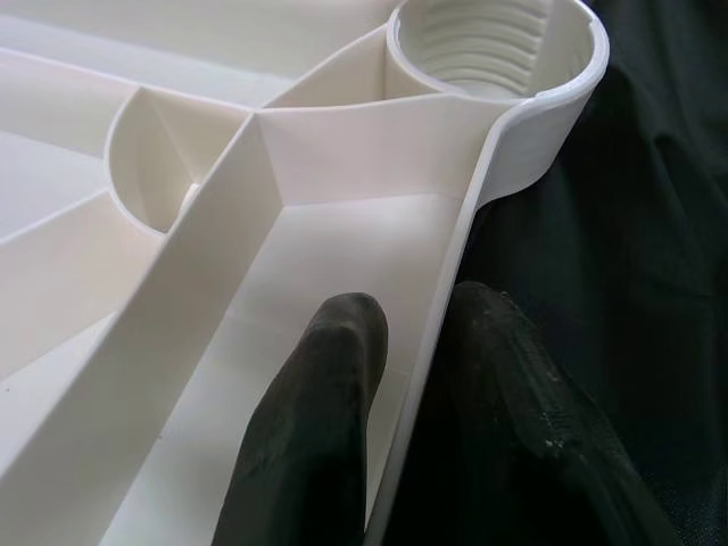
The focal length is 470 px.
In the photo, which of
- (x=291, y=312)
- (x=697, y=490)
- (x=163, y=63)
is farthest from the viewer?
(x=163, y=63)

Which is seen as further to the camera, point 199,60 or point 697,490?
point 199,60

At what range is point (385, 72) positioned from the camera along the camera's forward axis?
146mm

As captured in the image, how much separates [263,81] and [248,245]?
7.1 centimetres

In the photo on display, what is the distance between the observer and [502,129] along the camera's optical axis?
0.11 meters

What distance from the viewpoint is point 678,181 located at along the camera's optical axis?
0.461 ft

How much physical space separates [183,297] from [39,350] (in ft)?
0.16

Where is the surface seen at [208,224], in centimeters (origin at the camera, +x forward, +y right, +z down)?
(12.5, -4.3, -1.3)

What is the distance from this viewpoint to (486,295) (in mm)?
83

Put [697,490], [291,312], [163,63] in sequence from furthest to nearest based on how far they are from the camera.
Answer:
[163,63], [291,312], [697,490]

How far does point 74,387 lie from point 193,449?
30mm

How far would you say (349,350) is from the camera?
6.7cm

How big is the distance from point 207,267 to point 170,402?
0.119 ft

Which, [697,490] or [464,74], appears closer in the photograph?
[697,490]

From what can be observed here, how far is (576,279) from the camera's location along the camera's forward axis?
12.8 cm

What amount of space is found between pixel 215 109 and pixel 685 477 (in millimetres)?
149

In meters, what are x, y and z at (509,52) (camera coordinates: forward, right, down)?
(0.142, 0.044, -0.068)

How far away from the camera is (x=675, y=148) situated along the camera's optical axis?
0.472ft

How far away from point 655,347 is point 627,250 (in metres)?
0.03

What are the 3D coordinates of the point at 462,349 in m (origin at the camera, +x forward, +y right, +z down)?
(0.077, 0.016, 0.013)

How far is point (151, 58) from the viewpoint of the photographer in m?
0.17

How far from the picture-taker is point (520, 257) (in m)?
0.14
